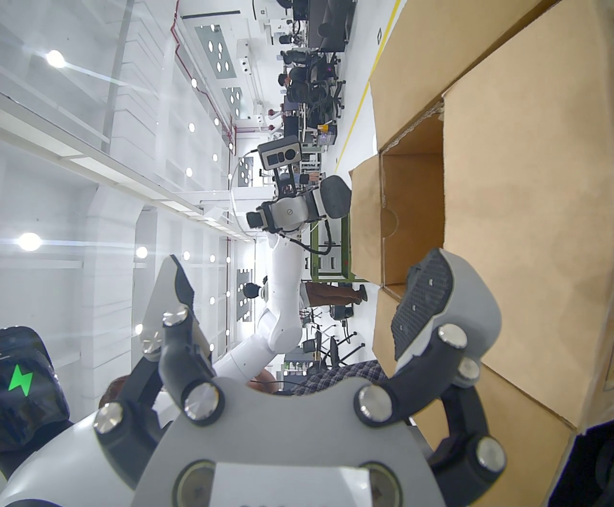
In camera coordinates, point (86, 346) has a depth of 366 cm.
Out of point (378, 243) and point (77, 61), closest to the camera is point (378, 243).
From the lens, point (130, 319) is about 441 cm away.
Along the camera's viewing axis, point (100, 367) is 378 cm out.
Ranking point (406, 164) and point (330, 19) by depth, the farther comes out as point (330, 19).
